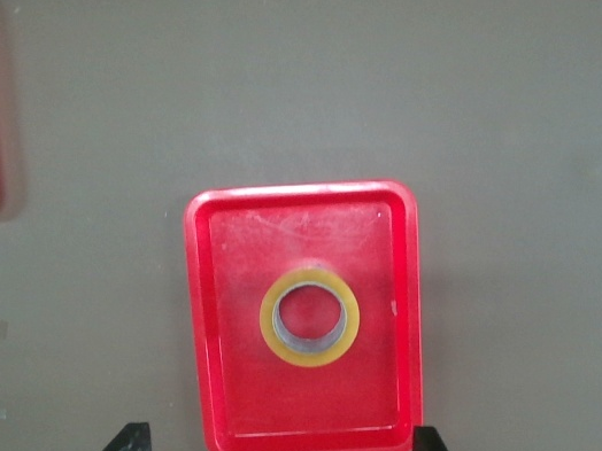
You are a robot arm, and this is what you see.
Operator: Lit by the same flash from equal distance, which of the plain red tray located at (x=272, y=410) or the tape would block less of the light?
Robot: the tape
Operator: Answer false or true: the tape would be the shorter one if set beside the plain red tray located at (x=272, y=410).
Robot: true
